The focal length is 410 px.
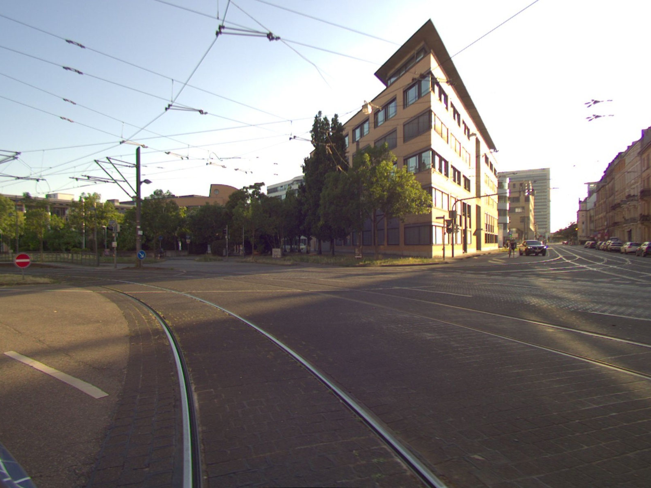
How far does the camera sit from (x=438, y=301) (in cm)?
999

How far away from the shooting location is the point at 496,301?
968 cm

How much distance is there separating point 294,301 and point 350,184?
72.8ft

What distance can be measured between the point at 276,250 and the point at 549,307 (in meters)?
38.0

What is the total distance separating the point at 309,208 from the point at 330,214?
381 inches

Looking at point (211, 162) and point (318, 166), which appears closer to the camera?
point (211, 162)

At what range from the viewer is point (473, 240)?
60808 mm

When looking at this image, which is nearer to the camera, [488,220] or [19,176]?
[19,176]

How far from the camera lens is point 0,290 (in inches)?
540

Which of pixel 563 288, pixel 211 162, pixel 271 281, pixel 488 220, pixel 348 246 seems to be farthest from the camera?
pixel 488 220

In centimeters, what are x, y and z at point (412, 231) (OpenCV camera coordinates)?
(886, -127, 4162)

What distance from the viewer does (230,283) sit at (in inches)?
590

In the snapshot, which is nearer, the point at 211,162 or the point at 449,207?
the point at 211,162

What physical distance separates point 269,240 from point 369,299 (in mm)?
43689

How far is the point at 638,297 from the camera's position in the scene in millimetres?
10297

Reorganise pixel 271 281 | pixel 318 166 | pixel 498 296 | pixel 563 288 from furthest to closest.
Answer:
pixel 318 166, pixel 271 281, pixel 563 288, pixel 498 296

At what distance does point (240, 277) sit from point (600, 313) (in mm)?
13307

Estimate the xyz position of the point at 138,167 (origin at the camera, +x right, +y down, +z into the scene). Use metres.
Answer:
(-13.08, -5.19, 27.92)

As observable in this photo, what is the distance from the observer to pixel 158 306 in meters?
9.66

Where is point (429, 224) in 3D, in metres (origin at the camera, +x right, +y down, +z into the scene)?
(9.82, -1.80, 38.61)

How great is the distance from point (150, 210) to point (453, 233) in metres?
32.7

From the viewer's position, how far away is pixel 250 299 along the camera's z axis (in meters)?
10.5

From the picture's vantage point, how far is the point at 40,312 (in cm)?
880
